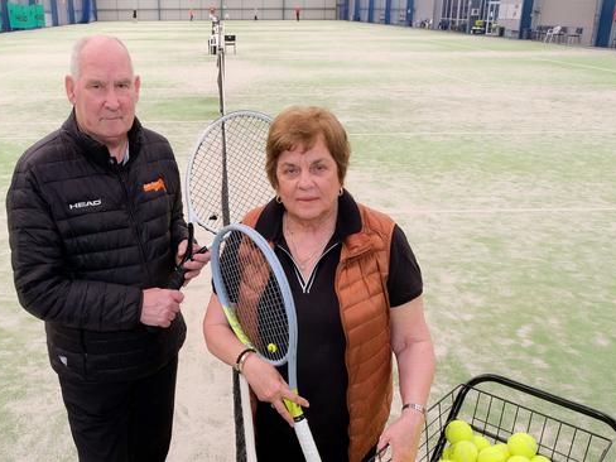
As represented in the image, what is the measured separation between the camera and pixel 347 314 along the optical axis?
196cm

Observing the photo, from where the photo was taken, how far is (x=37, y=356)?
3894 mm

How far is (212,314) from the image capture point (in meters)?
2.14

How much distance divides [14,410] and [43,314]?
1557mm

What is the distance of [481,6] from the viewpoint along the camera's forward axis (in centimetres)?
4245

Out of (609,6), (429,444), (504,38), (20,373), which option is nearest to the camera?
(429,444)

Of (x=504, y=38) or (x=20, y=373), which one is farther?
(x=504, y=38)

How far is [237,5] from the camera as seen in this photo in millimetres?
68600

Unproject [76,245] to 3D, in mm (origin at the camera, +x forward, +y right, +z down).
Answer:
(2173, -830, 52)

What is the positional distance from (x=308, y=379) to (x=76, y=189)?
1043 millimetres

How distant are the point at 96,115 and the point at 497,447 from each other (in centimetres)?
189

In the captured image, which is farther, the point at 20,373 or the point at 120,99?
the point at 20,373

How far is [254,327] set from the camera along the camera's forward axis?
206 centimetres

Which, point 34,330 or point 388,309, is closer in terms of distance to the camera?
point 388,309

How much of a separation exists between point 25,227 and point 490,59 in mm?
24185

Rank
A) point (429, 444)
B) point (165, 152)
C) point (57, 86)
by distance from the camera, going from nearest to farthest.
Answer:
point (165, 152)
point (429, 444)
point (57, 86)

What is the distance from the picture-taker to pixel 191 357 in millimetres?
3882

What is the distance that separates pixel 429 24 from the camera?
5047 centimetres

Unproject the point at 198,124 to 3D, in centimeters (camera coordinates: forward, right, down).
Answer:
(1097, -197, -192)

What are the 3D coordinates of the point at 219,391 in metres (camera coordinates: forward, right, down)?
(3.53, -0.52, 0.93)

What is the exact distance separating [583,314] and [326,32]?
41847 millimetres

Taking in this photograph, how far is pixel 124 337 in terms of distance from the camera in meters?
2.31

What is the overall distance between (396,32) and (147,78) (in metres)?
31.7
